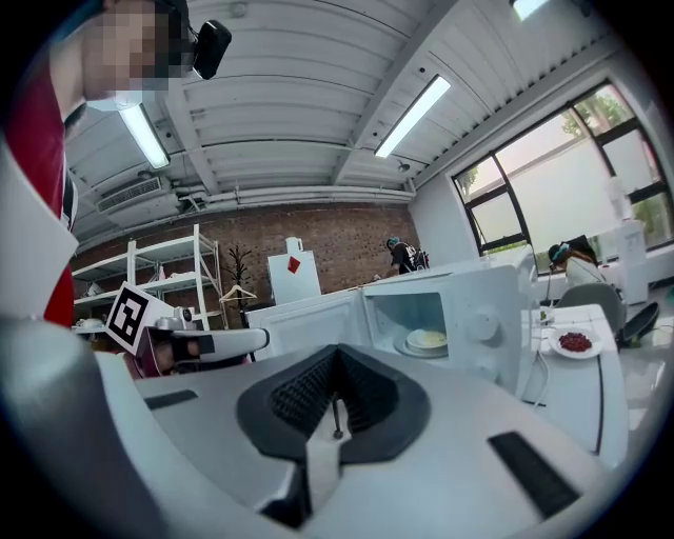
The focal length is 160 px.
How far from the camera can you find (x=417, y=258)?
65.09 inches

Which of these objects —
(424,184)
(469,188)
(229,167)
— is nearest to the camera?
(229,167)

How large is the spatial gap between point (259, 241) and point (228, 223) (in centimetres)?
57.5

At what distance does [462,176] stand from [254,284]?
153.43 inches

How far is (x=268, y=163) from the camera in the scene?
184.7 centimetres

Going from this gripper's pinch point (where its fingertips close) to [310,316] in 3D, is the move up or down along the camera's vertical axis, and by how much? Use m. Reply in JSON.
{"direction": "down", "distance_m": 0.080}

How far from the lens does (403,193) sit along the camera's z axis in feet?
8.963

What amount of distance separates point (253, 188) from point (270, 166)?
0.552 m

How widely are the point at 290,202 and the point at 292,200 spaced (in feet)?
0.163

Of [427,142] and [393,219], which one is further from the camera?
[393,219]

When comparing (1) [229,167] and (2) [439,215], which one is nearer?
(1) [229,167]

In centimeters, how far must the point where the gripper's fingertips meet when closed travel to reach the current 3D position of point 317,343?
33.6

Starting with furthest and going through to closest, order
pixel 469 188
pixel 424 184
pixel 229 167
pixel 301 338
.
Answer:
1. pixel 424 184
2. pixel 469 188
3. pixel 229 167
4. pixel 301 338

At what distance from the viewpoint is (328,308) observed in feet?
1.381

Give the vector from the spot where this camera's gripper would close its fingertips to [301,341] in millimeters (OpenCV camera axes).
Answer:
(-84, 145, 279)

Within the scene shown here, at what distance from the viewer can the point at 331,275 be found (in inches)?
94.77

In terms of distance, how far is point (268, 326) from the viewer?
0.358 metres

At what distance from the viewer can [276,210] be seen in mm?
2328

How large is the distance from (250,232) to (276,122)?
4.851 ft

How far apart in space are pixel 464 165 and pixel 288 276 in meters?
3.372

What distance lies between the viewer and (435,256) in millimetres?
2909

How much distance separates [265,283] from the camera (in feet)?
6.824

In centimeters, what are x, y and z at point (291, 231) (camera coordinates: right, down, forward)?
(-69.5, -53.0, 234.5)

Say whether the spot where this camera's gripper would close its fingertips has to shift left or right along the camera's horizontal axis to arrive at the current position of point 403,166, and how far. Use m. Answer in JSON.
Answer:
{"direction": "right", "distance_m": 0.959}

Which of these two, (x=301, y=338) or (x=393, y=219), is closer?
(x=301, y=338)

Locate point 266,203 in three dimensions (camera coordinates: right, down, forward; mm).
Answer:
(-1025, -913, 2140)

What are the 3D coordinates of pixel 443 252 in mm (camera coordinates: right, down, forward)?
(2077, -262, 2728)
